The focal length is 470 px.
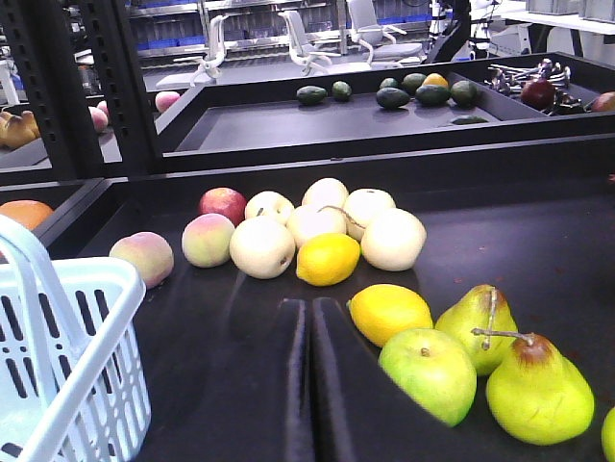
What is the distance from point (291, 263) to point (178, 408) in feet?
0.87

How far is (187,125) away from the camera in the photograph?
1.35 metres

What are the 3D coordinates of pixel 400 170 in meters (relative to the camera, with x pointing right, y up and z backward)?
(0.167, 0.080, -0.835)

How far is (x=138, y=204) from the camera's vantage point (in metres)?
0.86

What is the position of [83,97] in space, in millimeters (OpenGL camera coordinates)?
(-412, 221, -890)

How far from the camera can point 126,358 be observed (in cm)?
37.4

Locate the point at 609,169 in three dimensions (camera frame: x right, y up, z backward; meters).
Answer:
(0.526, 0.080, -0.826)

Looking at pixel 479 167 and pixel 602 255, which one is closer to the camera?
pixel 602 255

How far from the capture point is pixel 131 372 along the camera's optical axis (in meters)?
0.38

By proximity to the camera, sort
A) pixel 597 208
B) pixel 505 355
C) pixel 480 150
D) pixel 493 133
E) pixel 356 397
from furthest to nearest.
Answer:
1. pixel 493 133
2. pixel 480 150
3. pixel 597 208
4. pixel 505 355
5. pixel 356 397

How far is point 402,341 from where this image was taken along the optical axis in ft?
1.35

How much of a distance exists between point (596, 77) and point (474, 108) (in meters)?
0.37

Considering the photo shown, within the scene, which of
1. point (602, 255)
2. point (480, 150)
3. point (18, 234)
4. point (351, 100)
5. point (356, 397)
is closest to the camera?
point (356, 397)

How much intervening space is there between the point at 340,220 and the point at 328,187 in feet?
0.29

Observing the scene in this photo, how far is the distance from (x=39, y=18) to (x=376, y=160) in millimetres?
605

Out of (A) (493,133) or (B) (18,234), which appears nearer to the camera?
(B) (18,234)

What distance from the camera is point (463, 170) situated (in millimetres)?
835

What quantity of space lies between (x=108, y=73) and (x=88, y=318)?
0.51 metres

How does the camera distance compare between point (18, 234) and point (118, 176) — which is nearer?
point (18, 234)

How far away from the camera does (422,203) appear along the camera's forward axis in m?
0.81

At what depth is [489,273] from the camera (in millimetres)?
604

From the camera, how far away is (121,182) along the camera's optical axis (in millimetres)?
845

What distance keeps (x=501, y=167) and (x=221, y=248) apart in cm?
50.5
